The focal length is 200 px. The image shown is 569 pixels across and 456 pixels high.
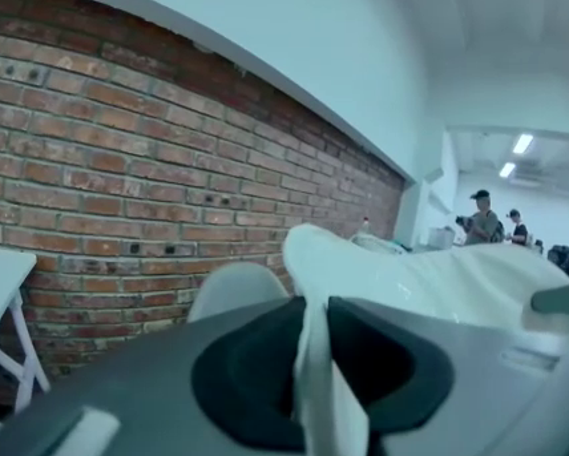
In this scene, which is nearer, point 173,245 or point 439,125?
point 173,245

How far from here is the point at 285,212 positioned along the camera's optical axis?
89.9 cm

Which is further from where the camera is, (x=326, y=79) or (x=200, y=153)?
(x=326, y=79)

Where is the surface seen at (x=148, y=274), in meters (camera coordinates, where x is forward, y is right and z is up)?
(0.596, -0.438, -0.156)

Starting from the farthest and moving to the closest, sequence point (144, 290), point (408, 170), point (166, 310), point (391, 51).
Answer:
point (408, 170), point (391, 51), point (166, 310), point (144, 290)

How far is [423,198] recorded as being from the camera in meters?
1.878

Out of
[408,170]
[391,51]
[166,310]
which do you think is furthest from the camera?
[408,170]

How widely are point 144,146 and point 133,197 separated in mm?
146

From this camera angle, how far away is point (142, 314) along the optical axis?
60.7cm

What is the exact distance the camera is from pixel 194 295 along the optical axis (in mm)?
720

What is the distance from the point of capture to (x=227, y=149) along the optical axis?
25.83 inches

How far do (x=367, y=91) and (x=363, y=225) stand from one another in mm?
813

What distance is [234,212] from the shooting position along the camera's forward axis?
74.0 cm

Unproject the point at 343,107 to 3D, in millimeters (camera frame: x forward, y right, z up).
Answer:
(770, 256, 542)

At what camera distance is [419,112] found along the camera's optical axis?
4.849 feet

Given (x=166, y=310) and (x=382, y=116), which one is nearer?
(x=166, y=310)

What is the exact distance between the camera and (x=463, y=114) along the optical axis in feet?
4.538

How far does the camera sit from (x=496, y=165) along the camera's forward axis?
12.189ft

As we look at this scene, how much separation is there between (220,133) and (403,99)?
143.3 cm

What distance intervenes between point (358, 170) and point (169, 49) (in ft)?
3.796

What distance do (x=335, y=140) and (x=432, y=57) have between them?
2288 mm

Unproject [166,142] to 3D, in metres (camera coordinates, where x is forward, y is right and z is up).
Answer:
(0.530, -0.356, 0.241)

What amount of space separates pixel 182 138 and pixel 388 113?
121.3 centimetres
